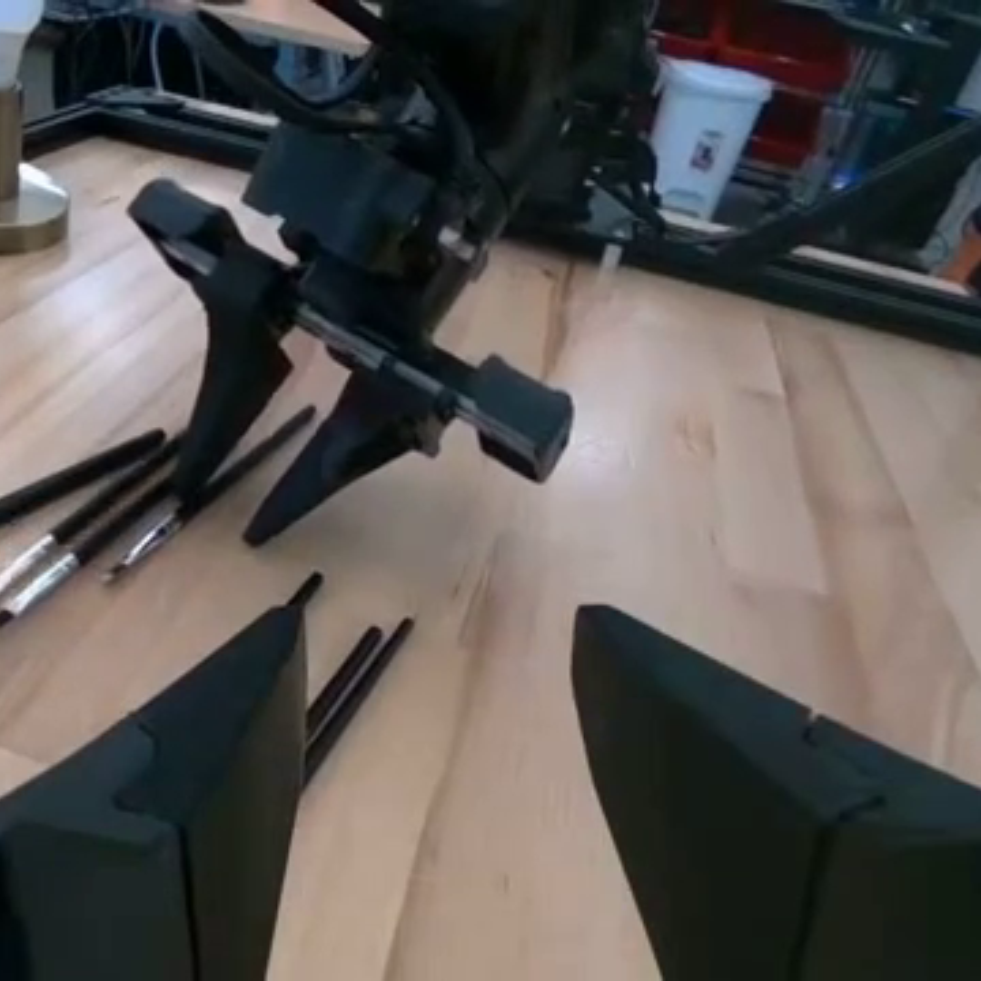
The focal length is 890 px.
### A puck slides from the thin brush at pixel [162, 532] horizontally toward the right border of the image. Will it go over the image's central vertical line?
yes

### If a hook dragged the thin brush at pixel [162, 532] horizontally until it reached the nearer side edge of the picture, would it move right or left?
left

